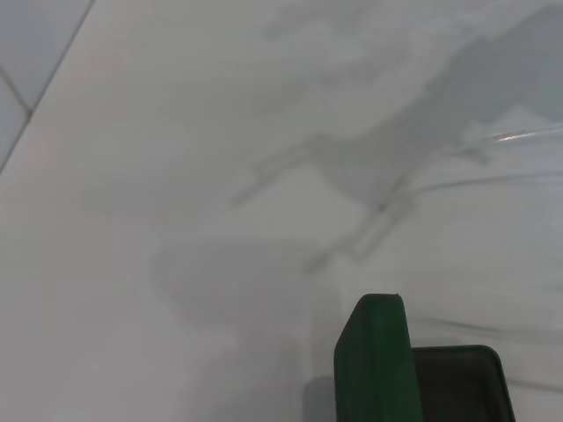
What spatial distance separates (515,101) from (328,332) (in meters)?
0.216

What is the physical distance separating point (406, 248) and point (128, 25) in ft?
1.067

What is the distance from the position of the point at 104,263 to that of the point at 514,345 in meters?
0.252

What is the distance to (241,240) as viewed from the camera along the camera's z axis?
1.136ft

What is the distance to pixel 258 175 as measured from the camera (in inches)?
14.64

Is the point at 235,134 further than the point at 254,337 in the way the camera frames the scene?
Yes

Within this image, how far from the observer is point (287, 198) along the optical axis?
1.176 feet

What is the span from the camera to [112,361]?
0.317m

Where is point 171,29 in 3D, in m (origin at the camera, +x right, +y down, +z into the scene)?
(-0.091, -0.162, 0.475)

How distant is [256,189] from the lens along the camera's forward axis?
0.366 metres

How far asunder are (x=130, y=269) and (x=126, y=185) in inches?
2.71

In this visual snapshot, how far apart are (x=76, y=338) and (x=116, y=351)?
27 millimetres

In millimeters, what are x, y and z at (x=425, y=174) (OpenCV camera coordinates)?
(99, -26, 355)

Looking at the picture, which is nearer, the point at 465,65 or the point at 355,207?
the point at 355,207

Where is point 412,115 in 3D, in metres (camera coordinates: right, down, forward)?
(0.098, -0.070, 0.385)

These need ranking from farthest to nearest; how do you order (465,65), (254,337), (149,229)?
(465,65), (149,229), (254,337)

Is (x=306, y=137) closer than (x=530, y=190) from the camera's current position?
No

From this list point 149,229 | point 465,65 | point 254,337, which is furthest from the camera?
point 465,65

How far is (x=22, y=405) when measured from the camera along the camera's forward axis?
0.310 m

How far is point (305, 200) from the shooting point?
1.166 ft

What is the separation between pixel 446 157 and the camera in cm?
36.1

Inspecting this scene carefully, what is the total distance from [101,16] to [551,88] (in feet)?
1.260

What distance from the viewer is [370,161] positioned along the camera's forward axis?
0.366 metres
